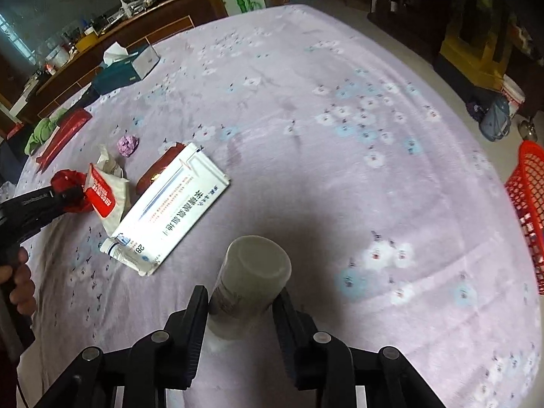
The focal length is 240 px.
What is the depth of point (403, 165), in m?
0.168
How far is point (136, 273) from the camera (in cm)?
20.4
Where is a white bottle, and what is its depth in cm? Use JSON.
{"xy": [252, 274], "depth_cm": 9.0}
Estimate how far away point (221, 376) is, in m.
0.149
